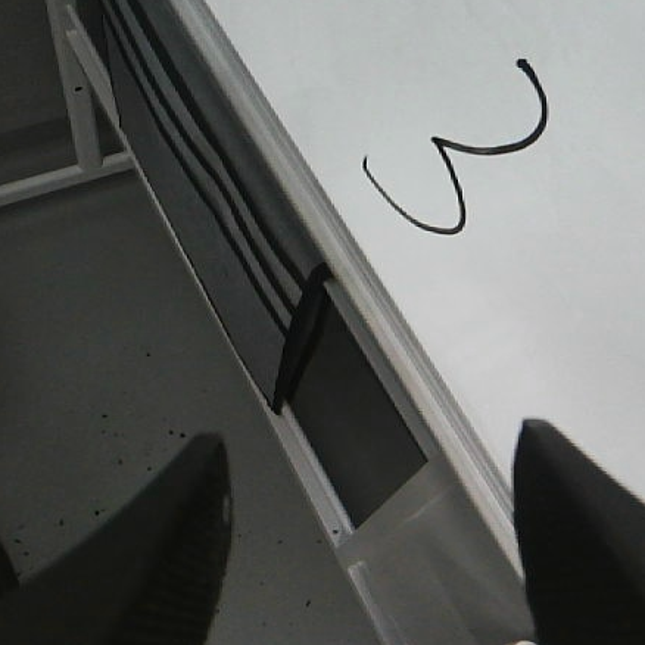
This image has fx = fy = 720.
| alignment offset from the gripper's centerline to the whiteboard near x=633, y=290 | right 99 millimeters and down 29 millimeters |
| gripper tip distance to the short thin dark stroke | 227 millimeters |
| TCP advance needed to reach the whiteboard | 156 millimeters |
